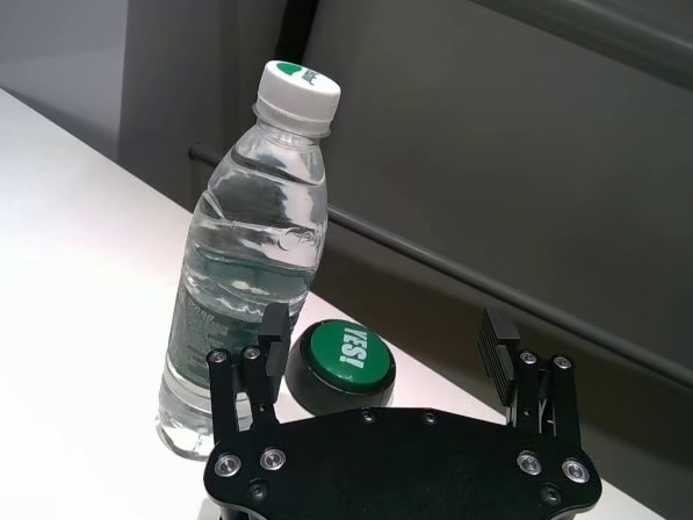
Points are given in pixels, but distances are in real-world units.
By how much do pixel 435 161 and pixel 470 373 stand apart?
1.423 feet

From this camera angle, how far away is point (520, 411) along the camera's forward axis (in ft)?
0.415

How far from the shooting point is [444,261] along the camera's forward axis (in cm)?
66.6

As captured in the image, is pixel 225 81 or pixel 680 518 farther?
pixel 680 518

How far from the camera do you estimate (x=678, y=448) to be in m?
0.819

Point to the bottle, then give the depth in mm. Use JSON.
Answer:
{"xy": [242, 281], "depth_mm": 196}

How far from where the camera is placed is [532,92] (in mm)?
670

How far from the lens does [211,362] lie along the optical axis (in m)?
0.142

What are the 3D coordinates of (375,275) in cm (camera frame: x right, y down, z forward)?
(5.8, 3.1, 90.6)

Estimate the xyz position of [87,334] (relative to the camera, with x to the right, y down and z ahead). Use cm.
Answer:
(-17.7, 5.1, 31.3)

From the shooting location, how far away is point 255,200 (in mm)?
184

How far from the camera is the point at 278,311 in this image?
0.170 m

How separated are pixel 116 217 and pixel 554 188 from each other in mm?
617

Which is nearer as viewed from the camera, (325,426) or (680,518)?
(325,426)

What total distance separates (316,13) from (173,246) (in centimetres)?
51.6

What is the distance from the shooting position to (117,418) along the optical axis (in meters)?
0.271

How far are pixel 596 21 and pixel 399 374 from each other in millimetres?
418

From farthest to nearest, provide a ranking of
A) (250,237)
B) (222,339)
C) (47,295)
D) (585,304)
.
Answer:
(585,304) → (47,295) → (222,339) → (250,237)
